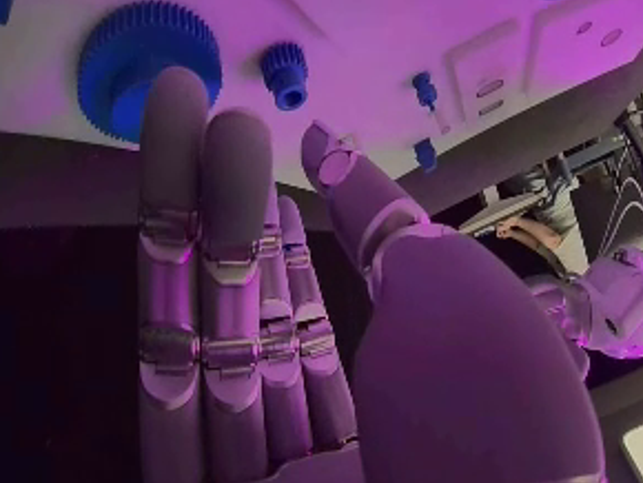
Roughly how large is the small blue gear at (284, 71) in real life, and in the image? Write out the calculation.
True span ≈ 2.6 cm
Edges: (276, 46), (296, 107)
Apparent span = √((296 − 276)² + (107 − 46)²) = 64 px
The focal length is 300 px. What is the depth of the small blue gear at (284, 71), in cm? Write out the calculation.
Depth = focal length × true span ÷ apparent span = 300 × 2.6 ÷ 64 = 12.2 cm
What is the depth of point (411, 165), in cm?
33.7
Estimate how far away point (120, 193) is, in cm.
17.2
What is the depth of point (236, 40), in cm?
10.9
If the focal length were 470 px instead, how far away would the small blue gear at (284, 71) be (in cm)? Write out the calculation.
Depth = focal length × true span ÷ apparent span = 470 × 2.6 ÷ 64 = 19.1 cm
